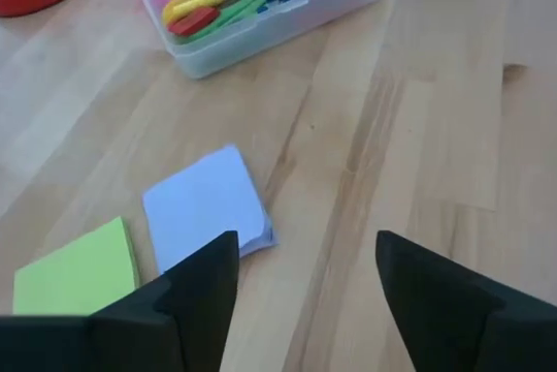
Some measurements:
Only counting the approach direction, the pale-blue notepad is forward of the fingertip plane by 100 millimeters.
Aligning the TCP with the pale-blue notepad requires a shift to the left.
